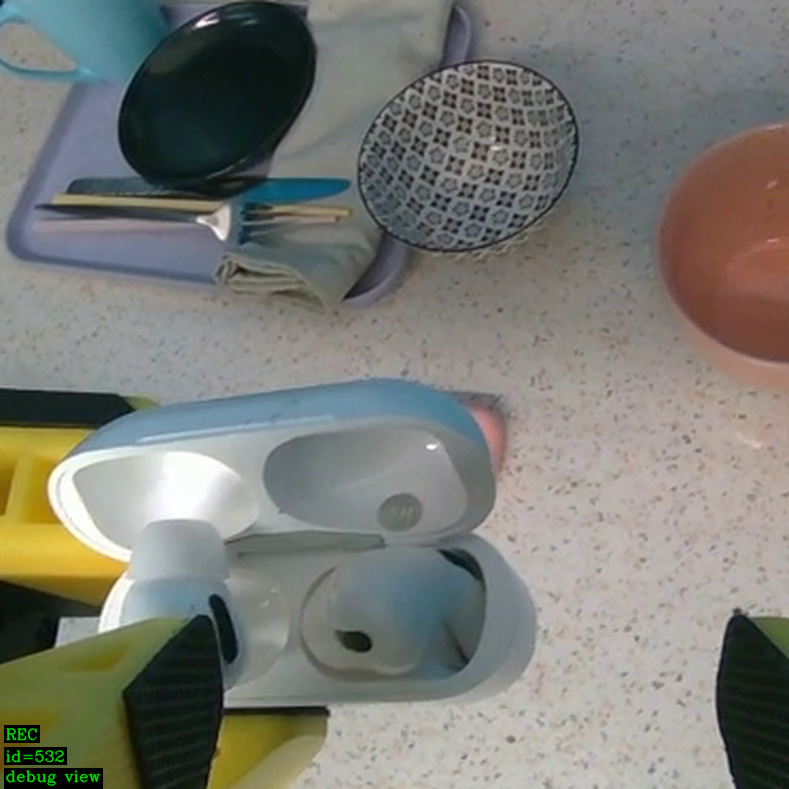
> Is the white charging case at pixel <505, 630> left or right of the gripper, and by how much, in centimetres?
I need to move sideways to line up with the white charging case at pixel <505, 630>, and the move is 0.5 cm to the right.
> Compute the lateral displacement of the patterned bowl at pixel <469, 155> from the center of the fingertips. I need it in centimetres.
The arm's lateral step to align the jaws with the patterned bowl at pixel <469, 155> is 0.5 cm to the right.
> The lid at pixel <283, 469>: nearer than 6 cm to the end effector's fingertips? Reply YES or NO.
YES.
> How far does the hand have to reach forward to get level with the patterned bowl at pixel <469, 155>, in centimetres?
The gripper's remaining advance to be level with the patterned bowl at pixel <469, 155> is 41.3 cm.
